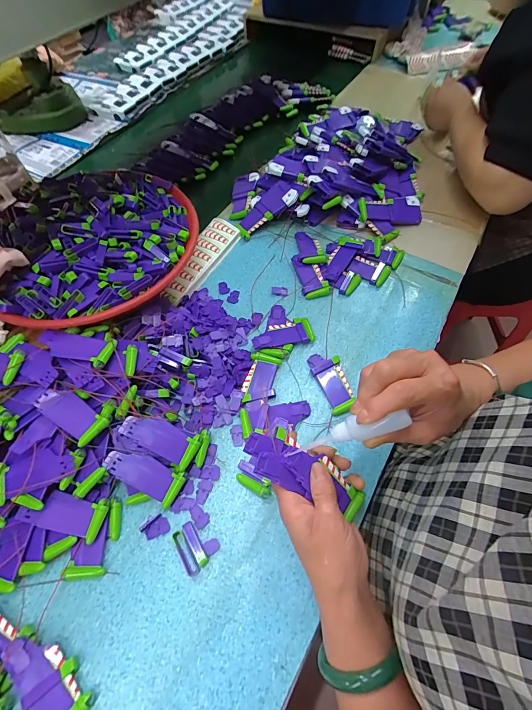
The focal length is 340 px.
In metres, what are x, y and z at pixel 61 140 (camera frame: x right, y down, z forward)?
(-0.489, -0.513, 0.806)

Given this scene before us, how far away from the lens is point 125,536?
0.372m

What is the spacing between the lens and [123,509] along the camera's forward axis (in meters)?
0.386

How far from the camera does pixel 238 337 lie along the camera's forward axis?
0.492 m

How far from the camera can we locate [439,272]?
1.832 feet

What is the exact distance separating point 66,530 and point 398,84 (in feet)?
4.056

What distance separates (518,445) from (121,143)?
0.959 m

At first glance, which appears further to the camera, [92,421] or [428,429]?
[92,421]

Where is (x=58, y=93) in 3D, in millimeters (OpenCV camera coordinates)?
(-495, -625, 805)

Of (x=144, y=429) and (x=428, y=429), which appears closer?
(x=428, y=429)

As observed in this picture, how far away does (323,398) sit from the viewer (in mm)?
451

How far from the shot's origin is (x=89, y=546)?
35.9 centimetres

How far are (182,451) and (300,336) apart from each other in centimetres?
22.3

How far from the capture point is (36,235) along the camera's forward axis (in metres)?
0.476

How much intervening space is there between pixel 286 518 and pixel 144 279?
33.5cm

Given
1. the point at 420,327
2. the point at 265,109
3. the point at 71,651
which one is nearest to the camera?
the point at 71,651

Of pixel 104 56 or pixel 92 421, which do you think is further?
pixel 104 56

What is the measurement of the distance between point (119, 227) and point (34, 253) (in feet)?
0.388

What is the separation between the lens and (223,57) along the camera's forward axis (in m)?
1.009

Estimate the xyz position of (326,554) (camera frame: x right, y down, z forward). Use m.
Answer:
(0.050, 0.164, 0.276)

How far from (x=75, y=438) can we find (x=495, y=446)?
0.402m

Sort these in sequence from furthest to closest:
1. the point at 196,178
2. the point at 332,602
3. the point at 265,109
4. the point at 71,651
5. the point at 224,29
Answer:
the point at 224,29 → the point at 265,109 → the point at 196,178 → the point at 71,651 → the point at 332,602

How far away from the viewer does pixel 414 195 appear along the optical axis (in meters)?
0.626
